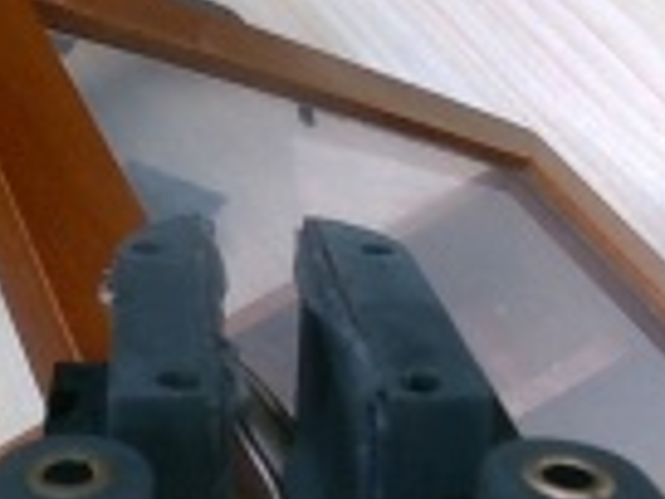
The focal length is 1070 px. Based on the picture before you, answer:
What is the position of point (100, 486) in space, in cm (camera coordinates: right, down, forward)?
(-1.5, 1.6, 6.9)

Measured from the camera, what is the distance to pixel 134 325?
0.291 feet

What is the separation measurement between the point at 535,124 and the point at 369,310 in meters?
0.311

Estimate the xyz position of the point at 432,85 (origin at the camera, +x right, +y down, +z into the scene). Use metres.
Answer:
(0.036, -0.062, 0.414)

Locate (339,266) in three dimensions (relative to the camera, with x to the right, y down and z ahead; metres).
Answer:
(0.000, 0.002, 0.101)

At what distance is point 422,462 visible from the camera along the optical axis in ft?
0.267

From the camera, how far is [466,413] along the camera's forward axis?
8.1 cm

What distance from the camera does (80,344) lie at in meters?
0.137

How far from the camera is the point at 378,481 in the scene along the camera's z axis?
82mm

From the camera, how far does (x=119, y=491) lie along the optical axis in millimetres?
68

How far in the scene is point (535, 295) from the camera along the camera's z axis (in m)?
0.300

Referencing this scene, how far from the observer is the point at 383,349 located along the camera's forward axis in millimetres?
86

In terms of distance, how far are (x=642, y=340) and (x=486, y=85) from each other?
14.6cm

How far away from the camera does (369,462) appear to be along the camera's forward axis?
0.082 metres
